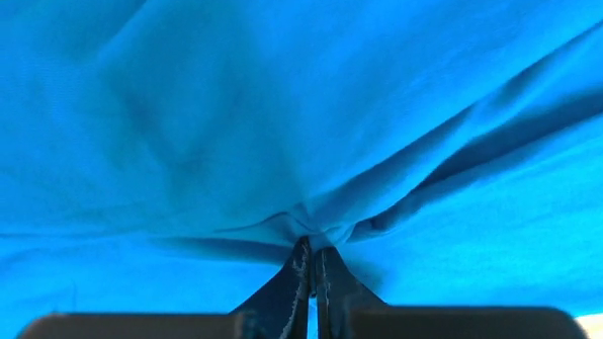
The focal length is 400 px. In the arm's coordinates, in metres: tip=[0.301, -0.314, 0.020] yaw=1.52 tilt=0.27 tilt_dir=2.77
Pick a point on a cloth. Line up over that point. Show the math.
Cloth: at (435, 116)
Where the gripper would land: (315, 245)
Offset right in the image ≈ 0.037 m
Offset up in the image ≈ 0.052 m
Image right, in the arm's axes = (cos(yaw), sin(yaw)) = (cos(1.52), sin(1.52)) = (0.051, 0.999)
Image up, in the arm's axes = (-sin(yaw), cos(yaw)) = (-0.999, 0.051)
Move = offset right * image right + offset up * image up = 0.037 * (0.051, 0.999) + 0.052 * (-0.999, 0.051) = (-0.050, 0.040) m
New position = tip + move = (0.301, -0.314) + (-0.050, 0.040) = (0.251, -0.274) m
Distance to move = sqrt((-0.050)^2 + 0.040^2) = 0.064 m
Lined up before moving (within 0.02 m)? 0.064 >= 0.02, so no
